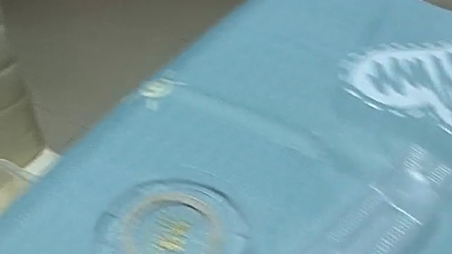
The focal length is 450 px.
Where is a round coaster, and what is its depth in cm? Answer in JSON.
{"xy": [173, 239], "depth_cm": 25.6}
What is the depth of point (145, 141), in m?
0.306
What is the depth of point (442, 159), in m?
0.291
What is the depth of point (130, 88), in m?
1.557
